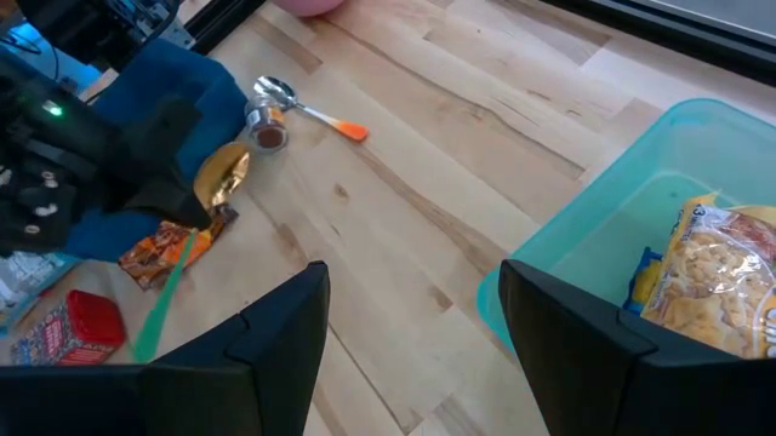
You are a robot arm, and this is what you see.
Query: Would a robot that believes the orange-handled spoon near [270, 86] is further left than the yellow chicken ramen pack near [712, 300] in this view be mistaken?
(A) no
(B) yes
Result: A
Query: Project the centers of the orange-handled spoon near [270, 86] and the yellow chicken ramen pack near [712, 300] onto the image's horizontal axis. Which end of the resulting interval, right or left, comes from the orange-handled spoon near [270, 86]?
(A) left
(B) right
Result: A
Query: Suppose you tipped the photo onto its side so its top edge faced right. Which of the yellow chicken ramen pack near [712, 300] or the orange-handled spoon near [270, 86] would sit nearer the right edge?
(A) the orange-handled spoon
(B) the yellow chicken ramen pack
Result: A
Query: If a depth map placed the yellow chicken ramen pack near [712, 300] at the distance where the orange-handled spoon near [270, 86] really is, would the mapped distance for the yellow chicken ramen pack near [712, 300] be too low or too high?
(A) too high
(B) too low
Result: A
